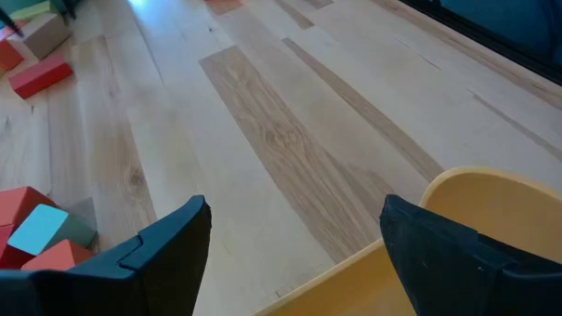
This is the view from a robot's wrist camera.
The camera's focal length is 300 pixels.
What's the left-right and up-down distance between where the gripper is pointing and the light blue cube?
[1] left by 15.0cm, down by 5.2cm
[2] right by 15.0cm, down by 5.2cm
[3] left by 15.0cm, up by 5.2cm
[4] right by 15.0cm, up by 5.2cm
1

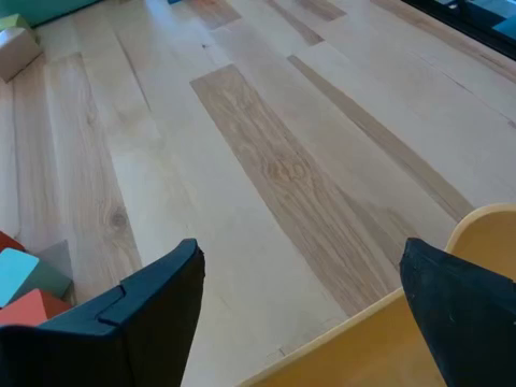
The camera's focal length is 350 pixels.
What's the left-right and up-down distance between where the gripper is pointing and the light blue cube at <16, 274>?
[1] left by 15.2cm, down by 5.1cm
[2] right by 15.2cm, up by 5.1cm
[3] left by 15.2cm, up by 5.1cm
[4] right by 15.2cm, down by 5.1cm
1

